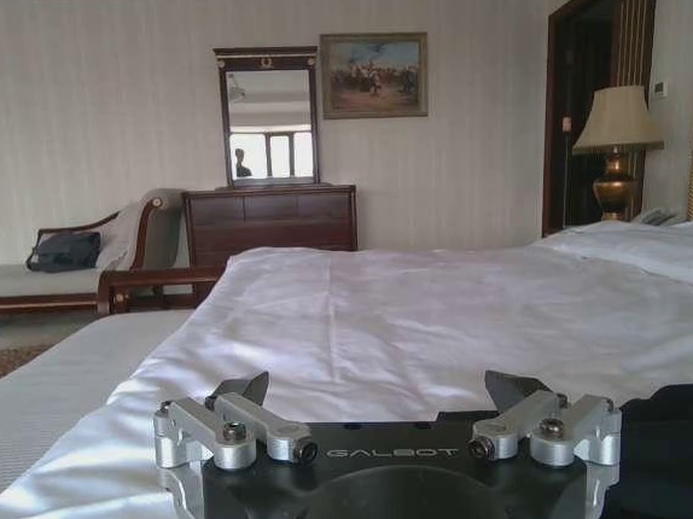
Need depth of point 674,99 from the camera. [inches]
About 95.1 in.

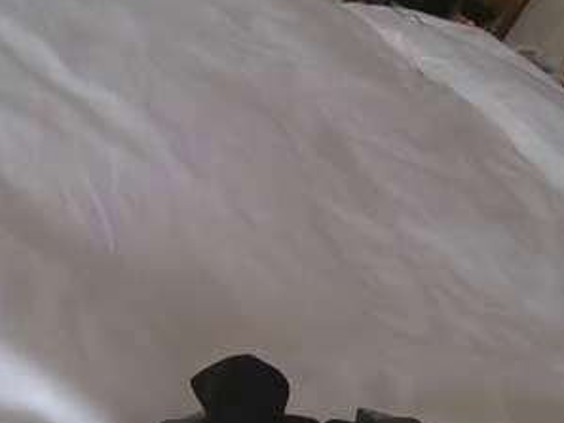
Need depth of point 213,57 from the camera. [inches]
About 23.5 in.

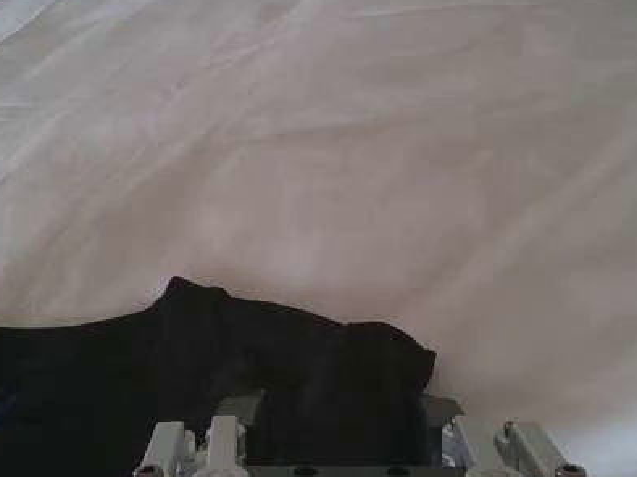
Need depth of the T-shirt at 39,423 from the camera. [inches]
About 10.5 in.

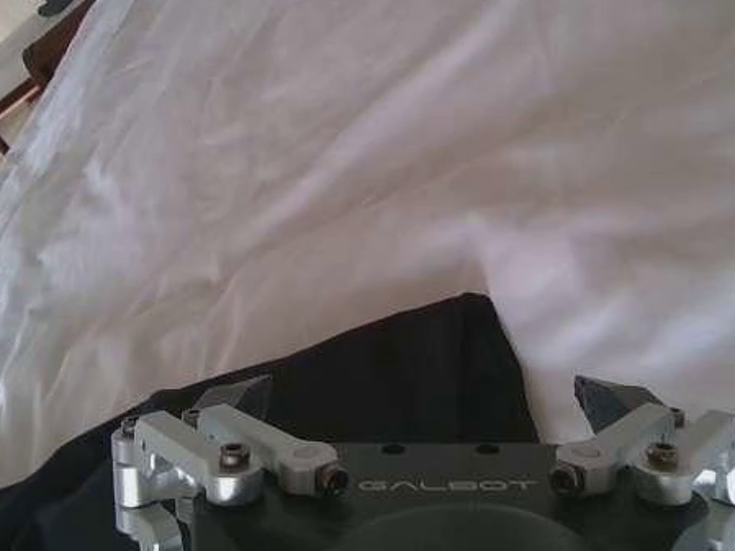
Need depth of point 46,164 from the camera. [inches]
About 32.5 in.

